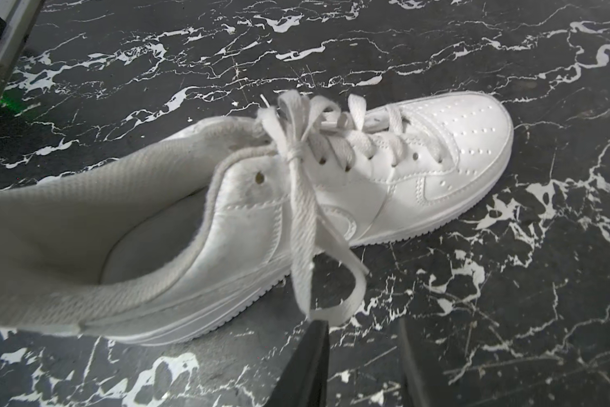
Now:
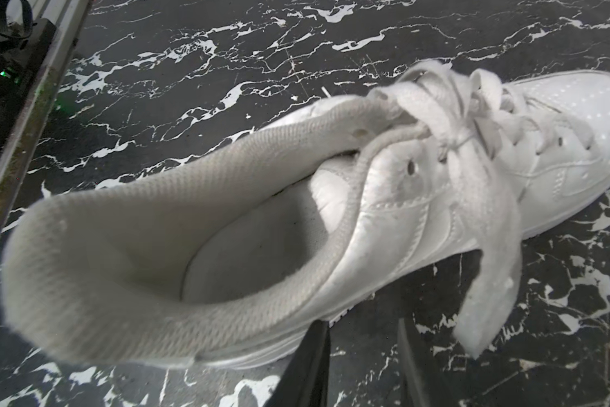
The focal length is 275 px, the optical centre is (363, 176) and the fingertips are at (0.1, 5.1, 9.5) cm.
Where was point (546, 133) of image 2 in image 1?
[394, 149]
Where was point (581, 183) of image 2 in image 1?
[441, 190]
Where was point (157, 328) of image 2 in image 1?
[43, 301]
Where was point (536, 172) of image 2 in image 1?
[394, 181]
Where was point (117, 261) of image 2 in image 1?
[26, 253]
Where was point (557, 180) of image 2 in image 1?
[417, 187]
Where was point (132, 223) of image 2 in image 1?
[37, 220]
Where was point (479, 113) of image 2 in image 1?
[338, 133]
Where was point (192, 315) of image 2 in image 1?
[79, 292]
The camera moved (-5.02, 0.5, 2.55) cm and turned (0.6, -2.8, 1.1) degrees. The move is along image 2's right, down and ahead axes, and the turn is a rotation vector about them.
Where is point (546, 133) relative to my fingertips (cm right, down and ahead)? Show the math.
In image 1: (394, 149)
Lens distortion: small
Without the rotation = (394, 149) rotated by (-0.6, 2.8, -1.1) degrees = (407, 151)
Parallax in x = 407 - 546 = -139 px
Pixels from centre = 407 - 363 = 44 px
Depth = (focal length · move right - pixels from centre · move ahead) / parallax = (275 · (-5.02) - 44 · 2.55) / (-139) = (-1380.5 - 112.2) / (-139) = -1492.7 / (-139) = 10.7 cm
Right of the camera = (x - centre x) · depth / focal length = (546 - 363) · 10.7 / 275 = 7.1 cm
Down from the camera = (y - centre y) · depth / focal length = (133 - 176) · 10.7 / 275 = -1.7 cm
From the fingertips = (right, down, depth) - fingertips = (7.1, -1.7, 10.7) - (0.1, 5.1, 9.5) = (7.0, -6.8, 1.2) cm
Between the fingers? no
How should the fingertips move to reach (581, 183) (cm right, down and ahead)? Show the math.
In image 1: (441, 190)
Lens distortion: small
Without the rotation = (441, 190) rotated by (-0.6, 2.8, -1.1) degrees = (456, 191)
Parallax in x = 456 - 581 = -125 px
Pixels from centre = 456 - 363 = 93 px
Depth = (focal length · move right - pixels from centre · move ahead) / parallax = (275 · (-5.02) - 93 · 2.55) / (-125) = (-1380.5 - 237.15) / (-125) = -1617.65 / (-125) = 12.9 cm
Right of the camera = (x - centre x) · depth / focal length = (581 - 363) · 12.9 / 275 = 10.2 cm
Down from the camera = (y - centre y) · depth / focal length = (183 - 176) · 12.9 / 275 = 0.3 cm
From the fingertips = (right, down, depth) - fingertips = (10.2, 0.3, 12.9) - (0.1, 5.1, 9.5) = (10.1, -4.8, 3.4) cm
Between the fingers? no
